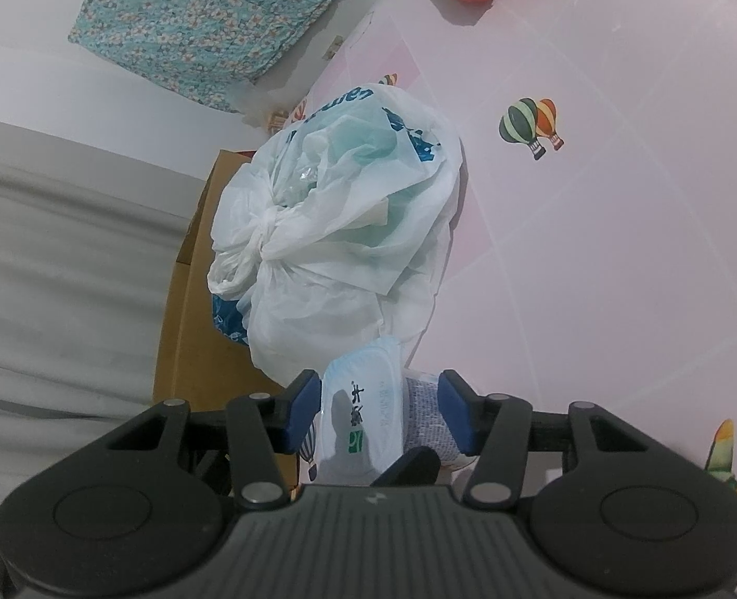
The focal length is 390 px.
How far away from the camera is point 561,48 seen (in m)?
0.183

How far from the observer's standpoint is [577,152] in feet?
0.553

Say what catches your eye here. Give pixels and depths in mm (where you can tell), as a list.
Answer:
- knotted white plastic bag (340, 220): 214 mm
- cup (366, 413)
- brown cardboard box (189, 335): 335 mm

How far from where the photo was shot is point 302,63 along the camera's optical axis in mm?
1581

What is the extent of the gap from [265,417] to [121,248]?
5.867 feet

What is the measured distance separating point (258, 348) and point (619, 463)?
0.743ft

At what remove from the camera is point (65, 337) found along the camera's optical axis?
122.6 cm

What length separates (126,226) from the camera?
1525 mm

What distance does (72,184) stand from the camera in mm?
1374

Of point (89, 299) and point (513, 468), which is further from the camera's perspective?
point (89, 299)

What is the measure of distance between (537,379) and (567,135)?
0.423 ft

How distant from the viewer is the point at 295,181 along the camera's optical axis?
0.238m

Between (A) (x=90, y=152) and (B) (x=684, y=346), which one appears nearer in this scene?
(B) (x=684, y=346)

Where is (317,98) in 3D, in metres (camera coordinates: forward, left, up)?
(0.594, 0.089, 0.343)

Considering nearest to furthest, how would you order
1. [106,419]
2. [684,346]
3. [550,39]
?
1. [684,346]
2. [550,39]
3. [106,419]

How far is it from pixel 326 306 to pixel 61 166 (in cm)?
192.9

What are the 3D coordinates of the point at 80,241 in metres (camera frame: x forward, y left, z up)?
(1.368, 1.286, 0.260)

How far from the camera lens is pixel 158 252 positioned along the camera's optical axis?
1593 mm
